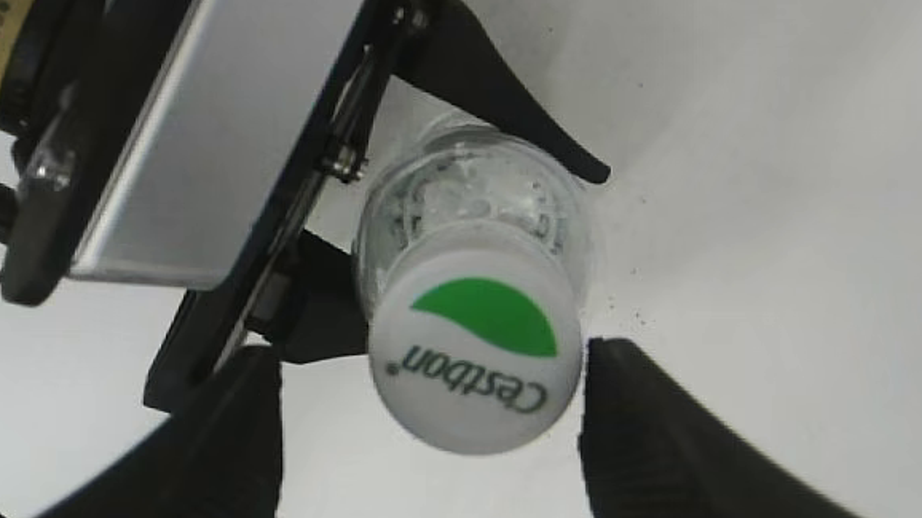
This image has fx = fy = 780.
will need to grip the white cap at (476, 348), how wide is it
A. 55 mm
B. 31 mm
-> B
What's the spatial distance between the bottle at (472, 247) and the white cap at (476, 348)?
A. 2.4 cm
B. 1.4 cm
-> B
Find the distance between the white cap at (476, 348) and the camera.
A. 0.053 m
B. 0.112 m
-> B
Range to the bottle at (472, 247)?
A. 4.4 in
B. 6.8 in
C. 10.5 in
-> A
